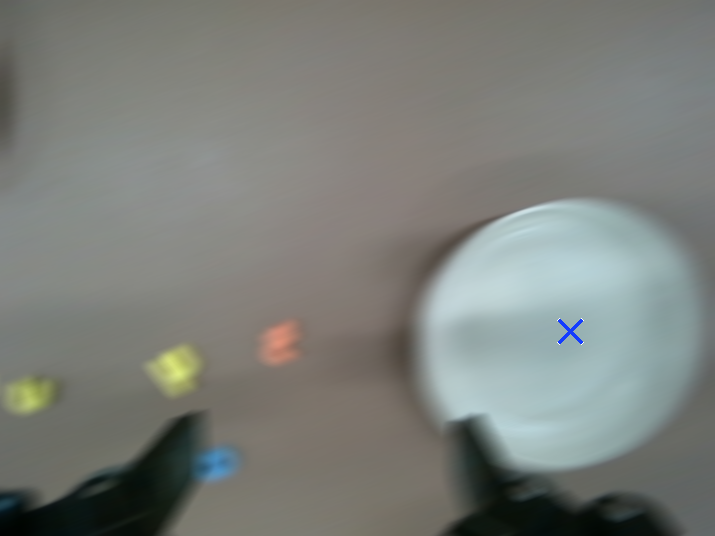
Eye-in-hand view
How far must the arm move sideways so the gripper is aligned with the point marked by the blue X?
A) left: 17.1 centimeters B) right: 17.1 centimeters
B
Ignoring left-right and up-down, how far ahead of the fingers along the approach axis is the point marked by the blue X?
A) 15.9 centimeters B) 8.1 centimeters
A
